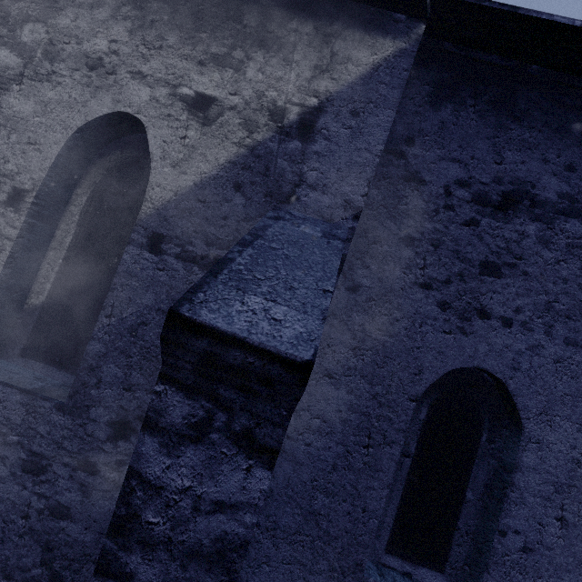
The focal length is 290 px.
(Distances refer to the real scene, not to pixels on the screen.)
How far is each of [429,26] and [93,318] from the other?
4.53 m

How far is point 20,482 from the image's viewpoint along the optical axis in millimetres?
2477

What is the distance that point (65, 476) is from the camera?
2465 millimetres

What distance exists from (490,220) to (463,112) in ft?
3.83

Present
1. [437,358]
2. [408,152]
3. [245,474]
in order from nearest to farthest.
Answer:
[245,474], [437,358], [408,152]

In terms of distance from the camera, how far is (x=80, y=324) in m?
2.96

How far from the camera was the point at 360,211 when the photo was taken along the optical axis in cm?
258

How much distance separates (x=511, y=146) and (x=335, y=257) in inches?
96.1

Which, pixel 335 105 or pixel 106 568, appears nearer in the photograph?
pixel 106 568

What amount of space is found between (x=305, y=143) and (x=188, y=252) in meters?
1.46

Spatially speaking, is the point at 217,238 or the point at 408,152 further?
the point at 408,152

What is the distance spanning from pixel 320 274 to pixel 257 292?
0.48m

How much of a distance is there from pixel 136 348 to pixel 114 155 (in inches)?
83.4

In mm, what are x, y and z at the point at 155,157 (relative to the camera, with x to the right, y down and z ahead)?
(-1275, -1249, 2729)

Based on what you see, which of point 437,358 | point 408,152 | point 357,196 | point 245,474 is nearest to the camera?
point 245,474

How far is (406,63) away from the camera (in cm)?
271

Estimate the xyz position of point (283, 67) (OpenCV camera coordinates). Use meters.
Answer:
(-0.07, -2.12, 2.76)

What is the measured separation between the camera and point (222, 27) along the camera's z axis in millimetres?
2838

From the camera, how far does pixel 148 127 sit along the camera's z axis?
2764 mm

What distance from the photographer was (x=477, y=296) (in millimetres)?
2814

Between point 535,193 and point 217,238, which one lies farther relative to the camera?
point 535,193

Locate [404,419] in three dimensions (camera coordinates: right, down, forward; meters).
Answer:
(1.07, 1.21, 2.74)

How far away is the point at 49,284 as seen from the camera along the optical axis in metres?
3.02
